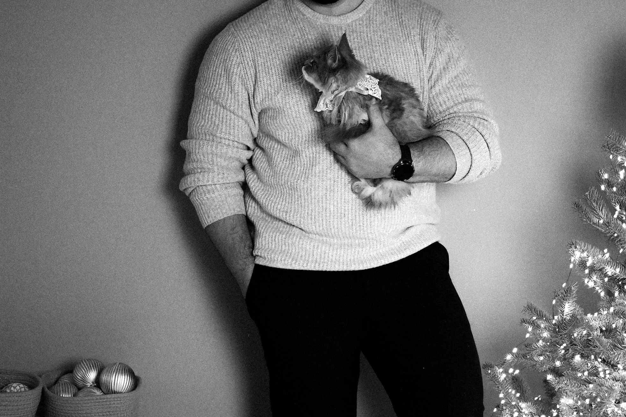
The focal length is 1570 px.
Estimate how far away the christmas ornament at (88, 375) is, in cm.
349.0
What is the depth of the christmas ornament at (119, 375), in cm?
346.0
